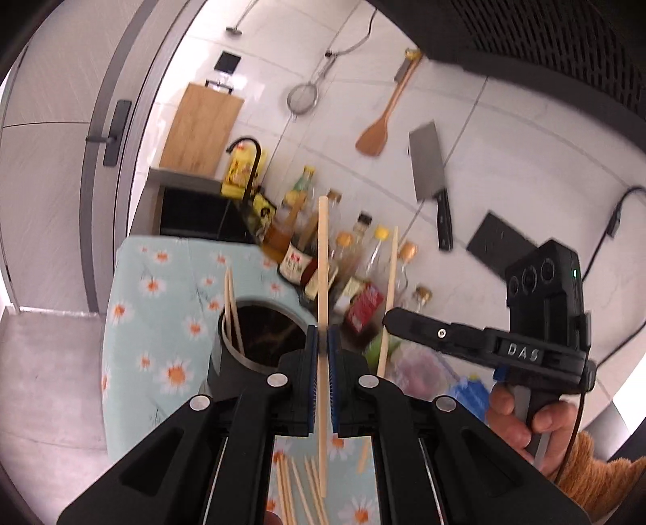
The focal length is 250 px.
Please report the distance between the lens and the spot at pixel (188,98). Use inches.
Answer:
26.5
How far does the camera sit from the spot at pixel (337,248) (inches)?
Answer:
21.0
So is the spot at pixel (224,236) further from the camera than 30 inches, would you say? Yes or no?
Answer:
Yes.
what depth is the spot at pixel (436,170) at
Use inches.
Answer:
17.7
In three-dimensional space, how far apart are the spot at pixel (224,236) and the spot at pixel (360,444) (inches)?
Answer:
37.2
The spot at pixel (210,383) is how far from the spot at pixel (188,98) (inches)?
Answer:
38.2
